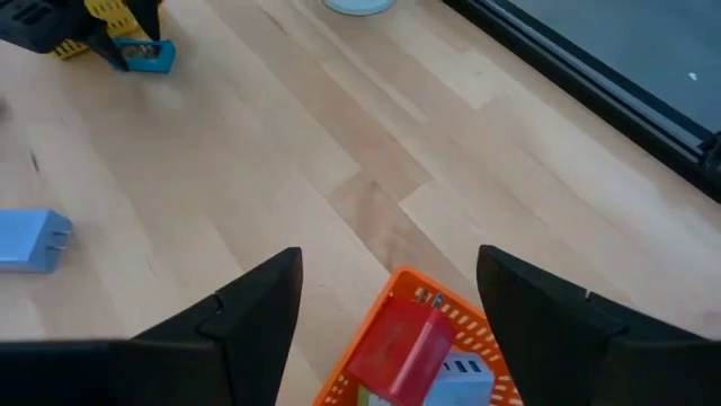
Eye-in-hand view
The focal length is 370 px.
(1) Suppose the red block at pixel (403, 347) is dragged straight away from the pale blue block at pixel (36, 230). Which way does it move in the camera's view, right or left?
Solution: right
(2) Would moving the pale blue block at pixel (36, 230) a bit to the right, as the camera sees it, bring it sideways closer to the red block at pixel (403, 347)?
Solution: yes
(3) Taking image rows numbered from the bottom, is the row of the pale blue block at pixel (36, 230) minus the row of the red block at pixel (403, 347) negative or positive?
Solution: positive
